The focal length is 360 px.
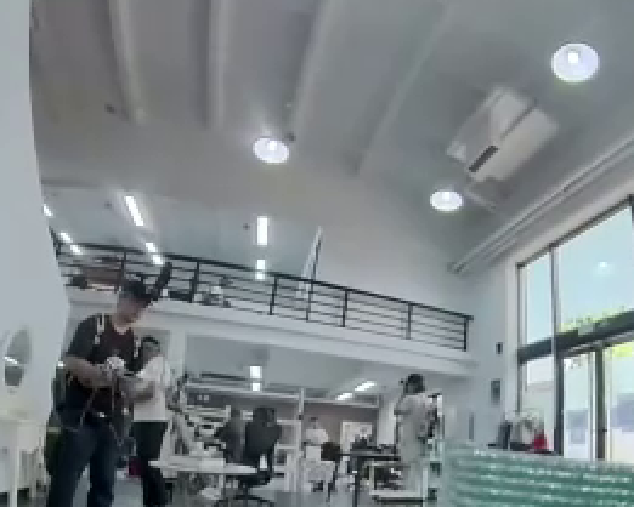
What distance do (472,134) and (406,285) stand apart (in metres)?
2.79

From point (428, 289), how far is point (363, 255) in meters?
1.34

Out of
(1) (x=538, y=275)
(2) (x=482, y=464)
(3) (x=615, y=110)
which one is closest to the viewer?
(2) (x=482, y=464)

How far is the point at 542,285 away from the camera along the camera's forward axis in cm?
523.2

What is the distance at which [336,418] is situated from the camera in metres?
5.92

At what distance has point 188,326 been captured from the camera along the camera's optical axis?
5.57m

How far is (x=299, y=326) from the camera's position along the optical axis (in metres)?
5.76

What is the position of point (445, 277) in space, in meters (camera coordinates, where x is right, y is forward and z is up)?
(2.361, 6.663, -0.368)

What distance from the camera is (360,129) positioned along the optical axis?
612.4cm

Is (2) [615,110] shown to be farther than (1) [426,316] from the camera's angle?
No

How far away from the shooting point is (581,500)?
90 millimetres

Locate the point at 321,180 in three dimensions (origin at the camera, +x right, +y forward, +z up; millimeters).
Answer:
(67, 6756, 1256)

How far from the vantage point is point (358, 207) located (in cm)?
673.9

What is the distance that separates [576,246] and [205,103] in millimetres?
6201

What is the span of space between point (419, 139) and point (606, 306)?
3734 millimetres

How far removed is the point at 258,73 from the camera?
5.82 metres

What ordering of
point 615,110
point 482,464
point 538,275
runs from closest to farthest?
point 482,464, point 615,110, point 538,275

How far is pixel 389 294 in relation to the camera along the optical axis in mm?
6392

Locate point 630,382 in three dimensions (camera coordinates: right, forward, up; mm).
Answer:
(3621, 3059, -1245)

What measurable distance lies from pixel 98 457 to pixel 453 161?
19.345 feet

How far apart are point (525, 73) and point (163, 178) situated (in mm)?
5385

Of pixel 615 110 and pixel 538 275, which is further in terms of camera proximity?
pixel 538 275
